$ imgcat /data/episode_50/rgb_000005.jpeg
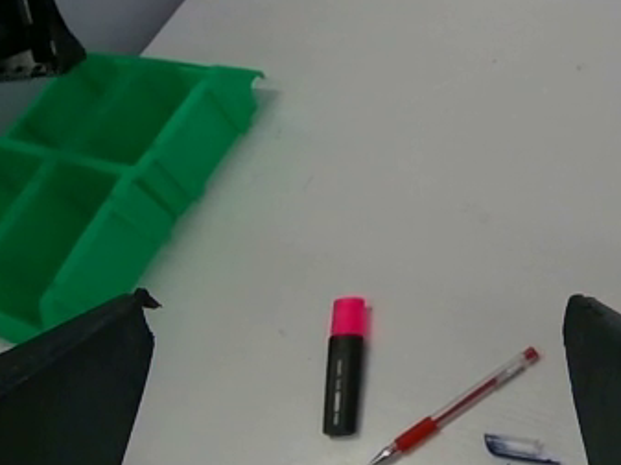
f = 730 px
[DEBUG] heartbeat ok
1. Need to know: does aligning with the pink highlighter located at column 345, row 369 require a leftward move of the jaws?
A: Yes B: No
A
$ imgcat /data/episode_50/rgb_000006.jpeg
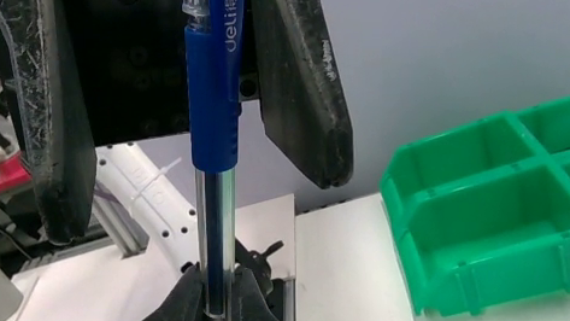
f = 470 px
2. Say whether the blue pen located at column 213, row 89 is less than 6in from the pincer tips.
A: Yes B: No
A
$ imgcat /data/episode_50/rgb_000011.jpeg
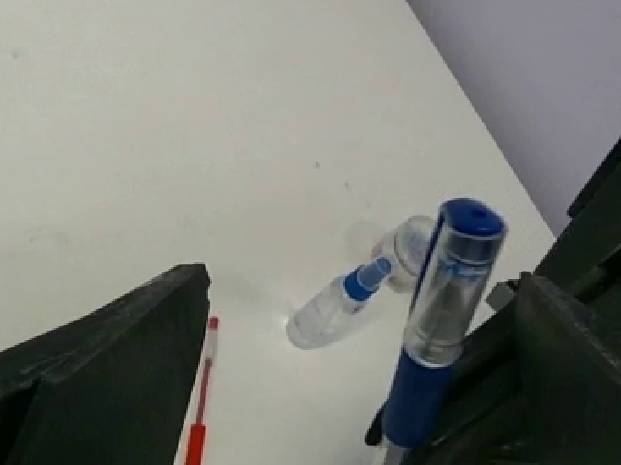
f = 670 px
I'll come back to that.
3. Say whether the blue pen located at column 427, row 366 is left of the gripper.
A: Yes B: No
B
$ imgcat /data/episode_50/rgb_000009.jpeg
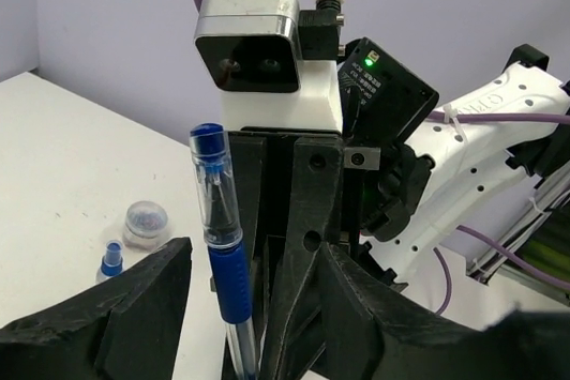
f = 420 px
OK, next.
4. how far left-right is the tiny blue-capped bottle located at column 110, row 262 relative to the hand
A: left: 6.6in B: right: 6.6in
A
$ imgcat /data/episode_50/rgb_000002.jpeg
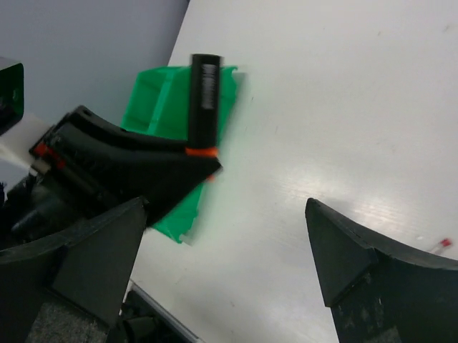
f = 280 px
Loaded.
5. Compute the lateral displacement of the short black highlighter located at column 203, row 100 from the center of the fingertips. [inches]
Left: 0.8in.
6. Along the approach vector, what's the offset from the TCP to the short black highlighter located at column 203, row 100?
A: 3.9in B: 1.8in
A
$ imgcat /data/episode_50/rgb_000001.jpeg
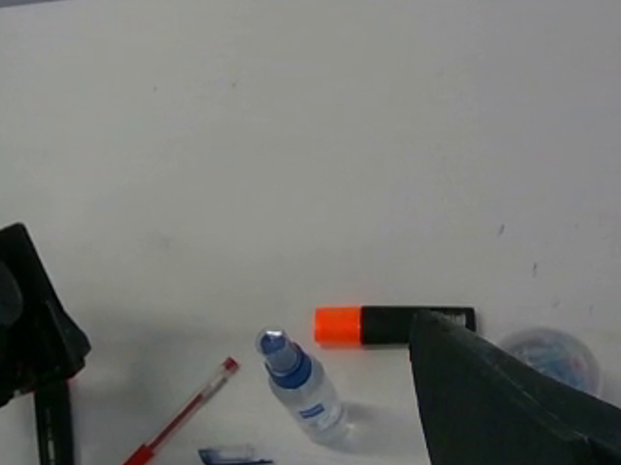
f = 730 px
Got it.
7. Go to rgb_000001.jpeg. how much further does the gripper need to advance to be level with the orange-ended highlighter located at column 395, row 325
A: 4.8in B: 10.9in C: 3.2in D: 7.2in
D
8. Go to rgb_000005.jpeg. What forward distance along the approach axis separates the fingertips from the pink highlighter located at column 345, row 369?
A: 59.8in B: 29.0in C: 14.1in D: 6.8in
D
